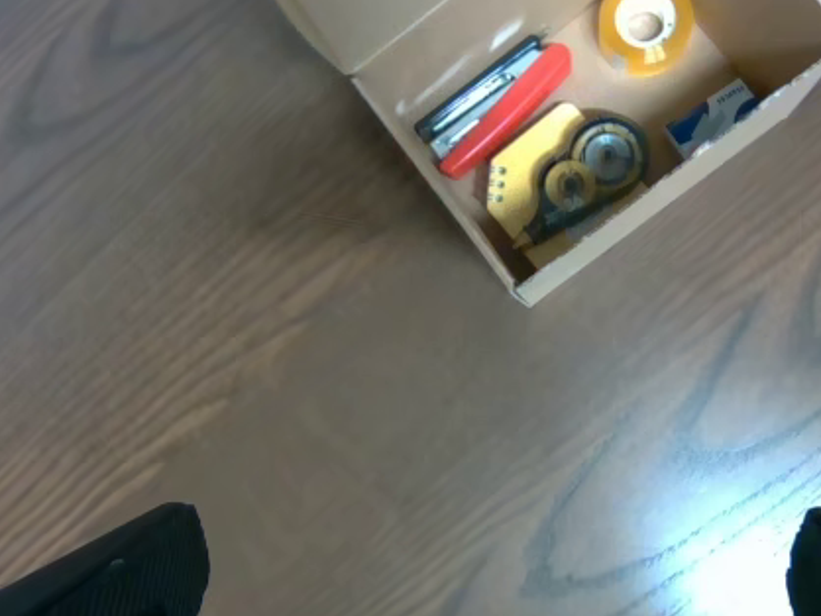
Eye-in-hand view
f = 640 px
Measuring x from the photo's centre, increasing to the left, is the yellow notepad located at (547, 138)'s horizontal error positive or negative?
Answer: negative
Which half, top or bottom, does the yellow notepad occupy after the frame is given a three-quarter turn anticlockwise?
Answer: bottom
